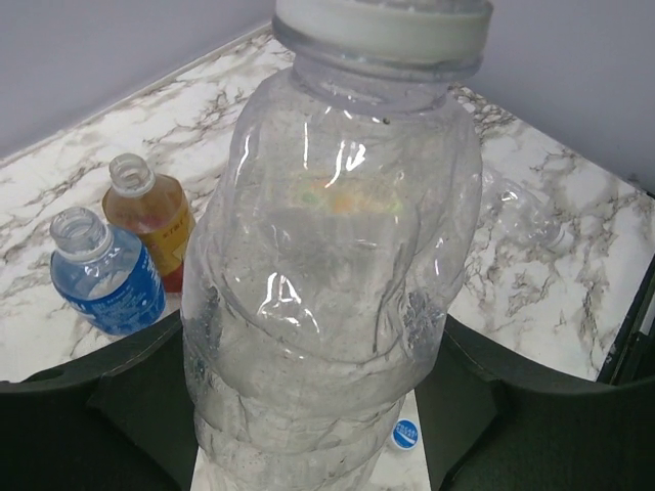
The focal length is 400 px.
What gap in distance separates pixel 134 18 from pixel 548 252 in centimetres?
63.9

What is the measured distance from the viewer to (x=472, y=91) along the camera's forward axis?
26.97 inches

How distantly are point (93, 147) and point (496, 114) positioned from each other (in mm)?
615

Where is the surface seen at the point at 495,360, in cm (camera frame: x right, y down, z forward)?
(3.5, 2.3, 8.4)

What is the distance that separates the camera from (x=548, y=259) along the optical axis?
0.522 m

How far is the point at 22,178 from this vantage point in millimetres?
498

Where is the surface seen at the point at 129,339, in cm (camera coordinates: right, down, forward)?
(-5.0, 2.2, 9.8)

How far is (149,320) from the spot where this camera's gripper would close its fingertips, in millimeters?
222

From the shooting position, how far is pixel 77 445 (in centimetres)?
6.5

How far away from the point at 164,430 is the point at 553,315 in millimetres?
494

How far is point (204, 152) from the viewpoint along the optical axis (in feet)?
1.805

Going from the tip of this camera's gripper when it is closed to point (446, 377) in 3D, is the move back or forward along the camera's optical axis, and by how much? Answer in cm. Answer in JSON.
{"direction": "back", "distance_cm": 5.2}

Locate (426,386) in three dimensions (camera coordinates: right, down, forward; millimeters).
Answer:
(28, 40, 118)

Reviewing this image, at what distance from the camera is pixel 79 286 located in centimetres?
25.7

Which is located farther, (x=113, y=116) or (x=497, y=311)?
(x=113, y=116)

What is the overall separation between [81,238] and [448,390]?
0.236 metres

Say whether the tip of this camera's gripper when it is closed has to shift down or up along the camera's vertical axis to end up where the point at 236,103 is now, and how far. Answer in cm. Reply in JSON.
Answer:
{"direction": "up", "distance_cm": 24.2}

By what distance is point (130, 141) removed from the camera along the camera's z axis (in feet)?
1.793

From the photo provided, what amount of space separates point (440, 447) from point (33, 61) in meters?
0.603

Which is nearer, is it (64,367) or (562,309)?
(64,367)

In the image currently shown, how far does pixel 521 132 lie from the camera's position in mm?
645

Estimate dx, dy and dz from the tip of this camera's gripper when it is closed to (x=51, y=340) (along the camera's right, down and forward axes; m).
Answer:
(-0.278, 0.072, 0.255)

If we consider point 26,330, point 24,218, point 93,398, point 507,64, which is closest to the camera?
point 93,398

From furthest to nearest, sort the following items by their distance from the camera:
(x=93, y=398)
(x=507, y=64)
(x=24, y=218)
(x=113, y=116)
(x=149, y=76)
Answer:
(x=507, y=64) → (x=149, y=76) → (x=113, y=116) → (x=24, y=218) → (x=93, y=398)

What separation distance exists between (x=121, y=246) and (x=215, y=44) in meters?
0.528

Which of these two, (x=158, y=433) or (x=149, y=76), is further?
(x=149, y=76)

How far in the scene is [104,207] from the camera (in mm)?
320
